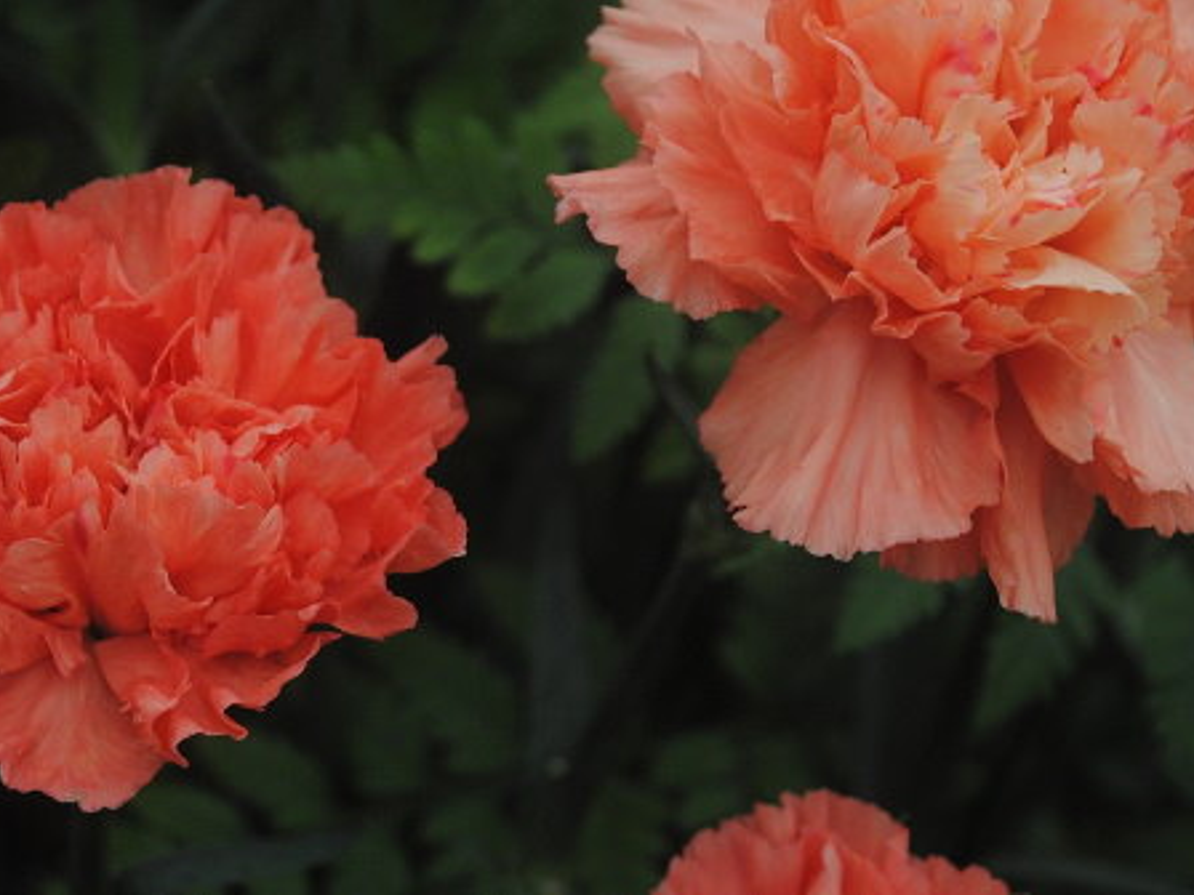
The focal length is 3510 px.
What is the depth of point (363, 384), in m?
0.301
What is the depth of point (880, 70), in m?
0.300
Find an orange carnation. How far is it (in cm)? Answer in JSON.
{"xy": [960, 209], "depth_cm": 29.5}
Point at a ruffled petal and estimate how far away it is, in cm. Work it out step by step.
Pixel: (846, 440)
Endpoints: (720, 392), (998, 496)
Size in pixels = √((998 − 720)² + (496 − 392)²) = 297 px
Real size ≈ 2.5 cm
Depth = focal length × real size ÷ size in pixels = 3510 × 2.5 ÷ 297 = 29.5 cm
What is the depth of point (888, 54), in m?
0.299
